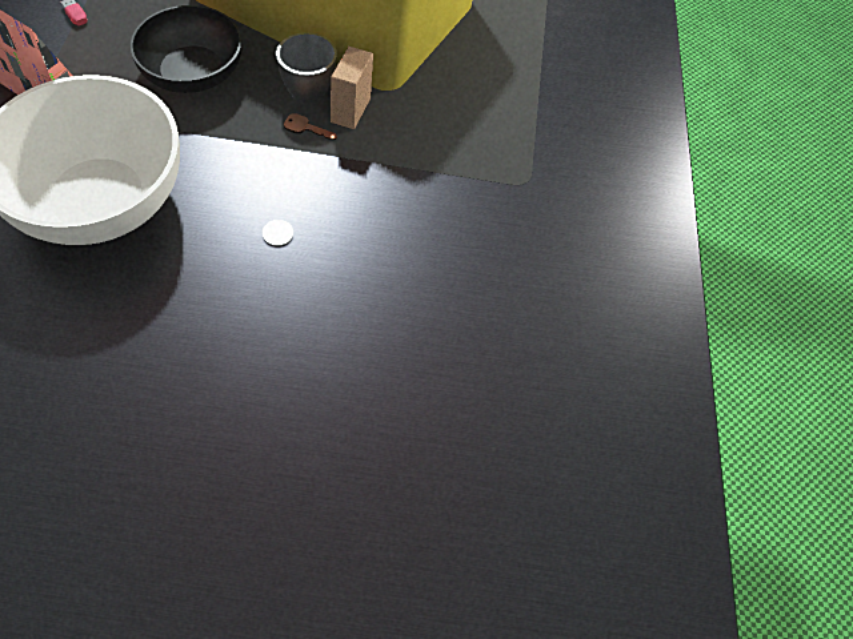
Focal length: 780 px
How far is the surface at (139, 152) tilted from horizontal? 37°.
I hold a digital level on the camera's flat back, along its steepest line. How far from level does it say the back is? 31°.
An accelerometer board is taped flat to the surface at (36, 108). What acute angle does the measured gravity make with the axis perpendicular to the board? 80°.
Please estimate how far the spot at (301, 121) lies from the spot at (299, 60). 0.063 metres.
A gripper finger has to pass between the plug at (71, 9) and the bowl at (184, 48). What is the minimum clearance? 0.076 metres.
